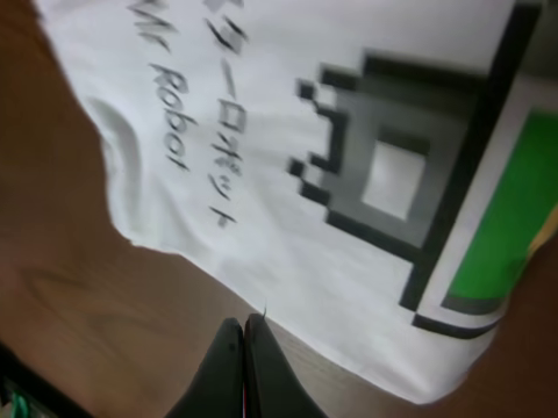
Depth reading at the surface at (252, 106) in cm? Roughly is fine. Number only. 16
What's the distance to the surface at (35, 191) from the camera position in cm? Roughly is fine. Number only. 29
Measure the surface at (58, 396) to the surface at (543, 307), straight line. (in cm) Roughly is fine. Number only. 49
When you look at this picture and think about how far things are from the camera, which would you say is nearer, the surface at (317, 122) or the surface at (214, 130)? surface at (317, 122)
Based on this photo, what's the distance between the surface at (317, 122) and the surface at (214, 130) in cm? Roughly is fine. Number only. 5
